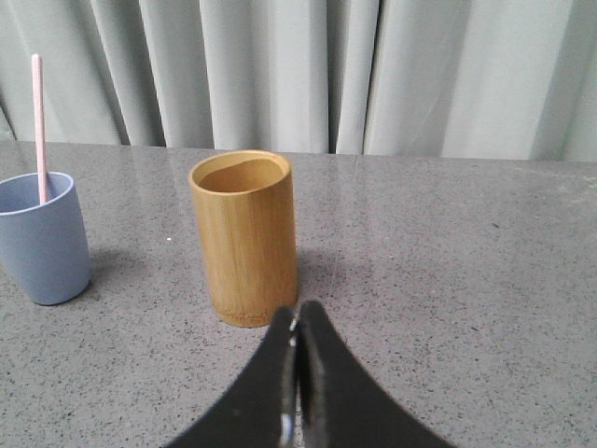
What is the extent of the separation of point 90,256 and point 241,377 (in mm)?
461

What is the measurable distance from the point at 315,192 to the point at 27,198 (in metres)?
0.32

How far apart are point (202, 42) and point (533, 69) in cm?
46.1

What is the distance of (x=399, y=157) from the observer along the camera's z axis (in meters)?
0.69

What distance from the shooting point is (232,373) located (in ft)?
1.14

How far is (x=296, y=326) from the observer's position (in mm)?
99

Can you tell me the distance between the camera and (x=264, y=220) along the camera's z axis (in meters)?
0.34

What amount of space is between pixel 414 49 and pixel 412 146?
0.469 ft

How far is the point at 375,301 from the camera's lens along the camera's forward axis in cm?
40.9

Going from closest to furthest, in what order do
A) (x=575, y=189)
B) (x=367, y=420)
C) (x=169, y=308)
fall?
(x=367, y=420)
(x=169, y=308)
(x=575, y=189)

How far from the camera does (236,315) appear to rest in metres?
0.38

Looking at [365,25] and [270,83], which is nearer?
[365,25]

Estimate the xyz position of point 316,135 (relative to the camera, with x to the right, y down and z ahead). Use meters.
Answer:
(0.032, -0.119, 0.704)

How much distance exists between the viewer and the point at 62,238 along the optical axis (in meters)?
0.39

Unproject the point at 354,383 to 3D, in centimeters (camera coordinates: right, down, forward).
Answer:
(1.0, 2.8, 7.7)

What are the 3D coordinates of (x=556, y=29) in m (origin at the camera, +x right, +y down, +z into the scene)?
(0.322, -0.227, 0.571)

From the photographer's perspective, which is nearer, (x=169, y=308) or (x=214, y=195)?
(x=214, y=195)

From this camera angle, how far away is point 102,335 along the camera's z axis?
38.7 cm

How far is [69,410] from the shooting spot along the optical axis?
0.32 m

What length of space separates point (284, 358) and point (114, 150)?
73.7cm

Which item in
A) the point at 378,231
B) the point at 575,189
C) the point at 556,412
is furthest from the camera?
the point at 575,189

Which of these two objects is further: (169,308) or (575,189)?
(575,189)

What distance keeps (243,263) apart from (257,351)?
0.26 metres
